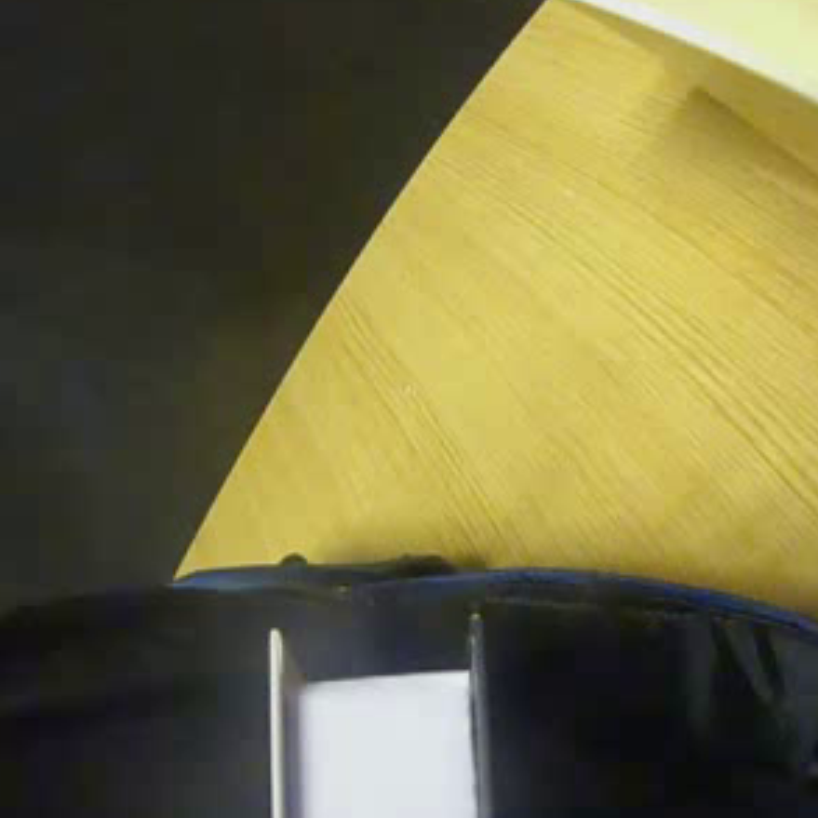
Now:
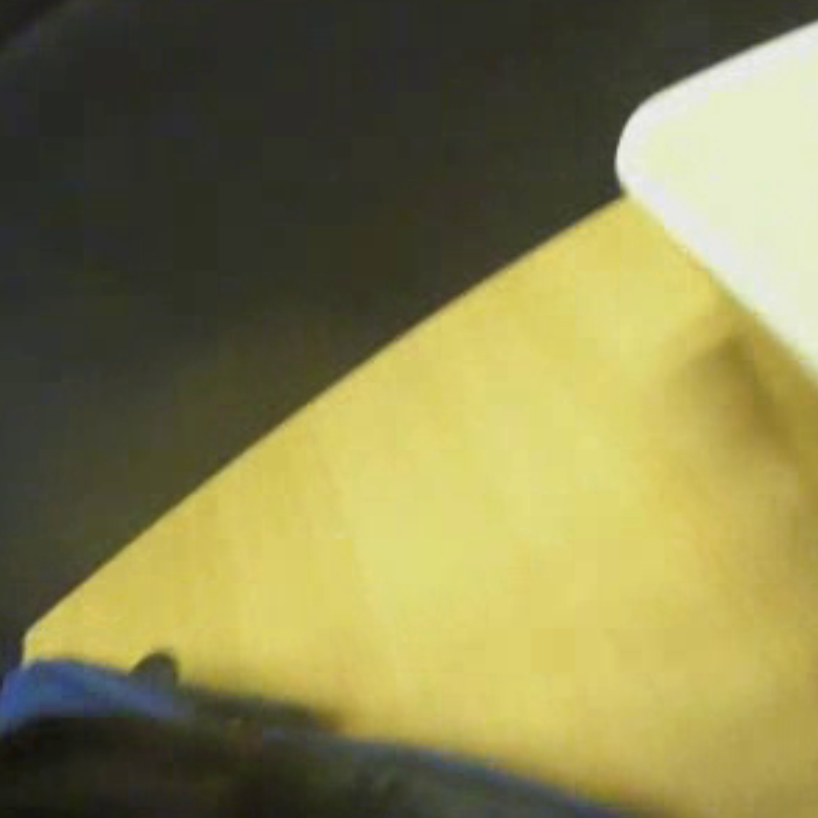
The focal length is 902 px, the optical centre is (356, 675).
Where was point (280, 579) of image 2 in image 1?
[370, 449]
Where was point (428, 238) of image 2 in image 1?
[370, 94]
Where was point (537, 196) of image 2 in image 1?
[468, 25]
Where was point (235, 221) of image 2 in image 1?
[176, 144]
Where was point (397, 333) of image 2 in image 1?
[391, 191]
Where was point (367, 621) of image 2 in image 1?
[475, 467]
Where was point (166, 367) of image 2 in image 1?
[185, 297]
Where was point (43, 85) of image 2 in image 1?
out of view
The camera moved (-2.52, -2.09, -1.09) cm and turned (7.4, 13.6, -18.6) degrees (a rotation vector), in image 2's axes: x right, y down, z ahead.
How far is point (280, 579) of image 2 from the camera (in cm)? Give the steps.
In image 1: (370, 449)
Lens distortion: too large to triangulate
Depth by eye ≈ 51.7 cm
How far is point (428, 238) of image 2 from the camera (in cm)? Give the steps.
In image 1: (370, 94)
Lens distortion: too large to triangulate
Depth by eye ≈ 45.0 cm
